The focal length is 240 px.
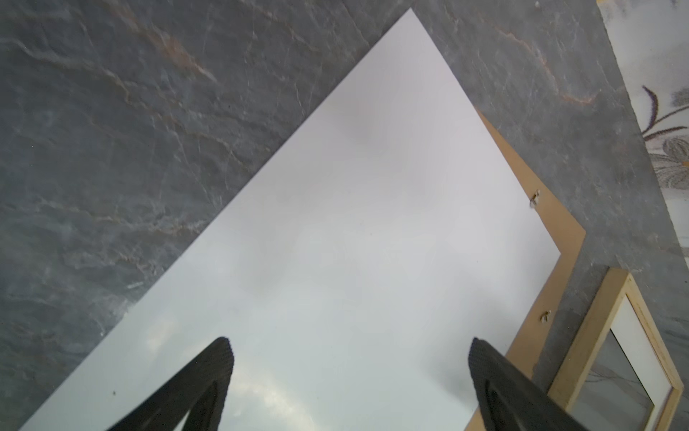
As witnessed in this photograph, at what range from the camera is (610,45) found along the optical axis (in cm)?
30.4

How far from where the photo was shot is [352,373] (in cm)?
19.0

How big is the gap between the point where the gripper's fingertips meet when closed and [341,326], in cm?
9.5

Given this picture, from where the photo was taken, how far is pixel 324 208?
0.572 ft

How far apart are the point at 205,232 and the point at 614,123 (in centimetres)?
48.7

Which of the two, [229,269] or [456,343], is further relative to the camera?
[456,343]

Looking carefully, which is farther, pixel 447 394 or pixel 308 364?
pixel 447 394

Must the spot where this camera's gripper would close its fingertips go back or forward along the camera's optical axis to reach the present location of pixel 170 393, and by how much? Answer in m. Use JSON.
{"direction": "back", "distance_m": 0.025}

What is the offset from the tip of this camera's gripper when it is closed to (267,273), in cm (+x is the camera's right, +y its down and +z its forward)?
(-5.7, -1.2, 6.9)

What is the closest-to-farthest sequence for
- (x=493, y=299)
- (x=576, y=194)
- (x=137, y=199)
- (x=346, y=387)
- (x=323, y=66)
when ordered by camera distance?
(x=137, y=199) < (x=323, y=66) < (x=346, y=387) < (x=493, y=299) < (x=576, y=194)

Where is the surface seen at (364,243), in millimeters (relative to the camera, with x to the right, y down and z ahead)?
(10, 22, 187)

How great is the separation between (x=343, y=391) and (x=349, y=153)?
172 mm

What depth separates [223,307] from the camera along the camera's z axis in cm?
15.4

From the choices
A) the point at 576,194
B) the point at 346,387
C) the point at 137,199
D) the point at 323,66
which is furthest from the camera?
the point at 576,194

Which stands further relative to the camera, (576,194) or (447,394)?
(576,194)

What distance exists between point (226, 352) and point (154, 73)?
144mm

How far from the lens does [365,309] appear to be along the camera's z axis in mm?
191

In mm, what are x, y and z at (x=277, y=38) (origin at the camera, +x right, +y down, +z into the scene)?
(-49, -106, 157)

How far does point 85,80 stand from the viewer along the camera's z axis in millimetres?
124

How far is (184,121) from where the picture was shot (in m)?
0.14

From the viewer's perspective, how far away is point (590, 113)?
295mm

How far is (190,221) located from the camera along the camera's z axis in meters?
0.14

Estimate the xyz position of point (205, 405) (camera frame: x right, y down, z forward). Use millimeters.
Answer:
(-51, 63, 84)

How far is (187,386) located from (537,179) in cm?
32.5

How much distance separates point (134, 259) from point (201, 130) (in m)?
0.08

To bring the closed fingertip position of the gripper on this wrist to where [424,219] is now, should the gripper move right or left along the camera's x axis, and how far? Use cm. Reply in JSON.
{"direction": "right", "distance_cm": 6.2}

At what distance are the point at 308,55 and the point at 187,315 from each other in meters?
0.17
